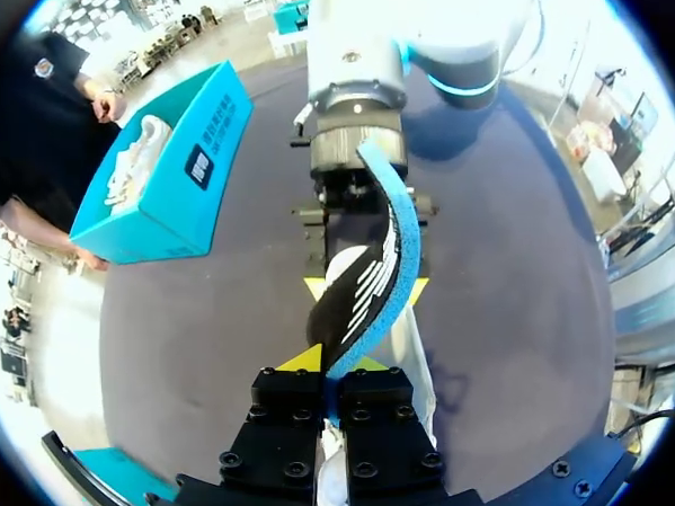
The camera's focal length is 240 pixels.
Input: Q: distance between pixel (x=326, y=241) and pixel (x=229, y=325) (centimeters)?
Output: ~16.8 centimeters
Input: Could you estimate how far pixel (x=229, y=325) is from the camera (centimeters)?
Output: ~26.9 centimeters
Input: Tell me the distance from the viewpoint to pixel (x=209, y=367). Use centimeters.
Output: ~25.1 centimeters
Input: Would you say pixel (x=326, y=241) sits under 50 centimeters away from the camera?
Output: yep
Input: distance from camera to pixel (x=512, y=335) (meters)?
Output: ~0.214 meters
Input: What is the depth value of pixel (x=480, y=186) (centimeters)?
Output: ~28.9 centimeters
